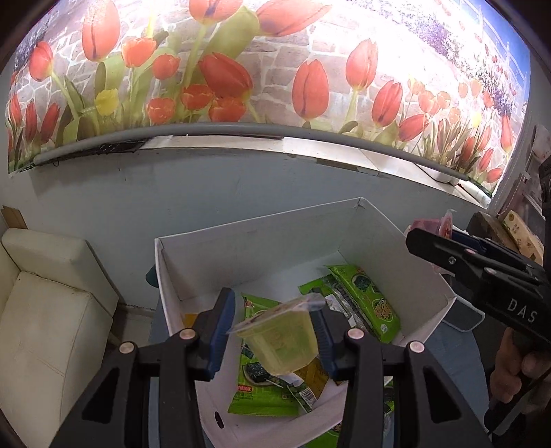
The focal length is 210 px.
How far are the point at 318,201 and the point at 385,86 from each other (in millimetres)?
269

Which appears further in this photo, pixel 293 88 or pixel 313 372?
pixel 293 88

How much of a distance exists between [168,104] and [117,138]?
10.2cm

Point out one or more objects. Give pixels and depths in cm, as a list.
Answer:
- white box (262, 241): 25.5 cm
- pale yellow-green jelly cup (281, 342): 8.8 cm

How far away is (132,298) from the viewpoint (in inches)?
25.80

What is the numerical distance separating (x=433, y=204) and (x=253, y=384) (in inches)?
22.33

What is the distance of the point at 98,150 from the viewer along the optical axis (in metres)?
0.292

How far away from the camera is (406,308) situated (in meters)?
0.251

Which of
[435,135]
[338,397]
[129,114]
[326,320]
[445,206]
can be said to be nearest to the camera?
[326,320]

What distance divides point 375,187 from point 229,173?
0.303 metres

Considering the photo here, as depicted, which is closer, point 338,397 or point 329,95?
point 338,397

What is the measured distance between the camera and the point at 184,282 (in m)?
0.234

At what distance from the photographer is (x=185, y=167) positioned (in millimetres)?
365

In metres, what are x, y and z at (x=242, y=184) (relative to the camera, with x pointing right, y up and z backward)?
(-0.063, 0.076, -0.398)

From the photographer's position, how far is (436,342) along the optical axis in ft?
0.794

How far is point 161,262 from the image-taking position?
0.574 feet

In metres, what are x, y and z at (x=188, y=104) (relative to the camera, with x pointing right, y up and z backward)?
(-0.128, 0.182, -0.264)

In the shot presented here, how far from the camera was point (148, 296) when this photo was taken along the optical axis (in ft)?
2.112
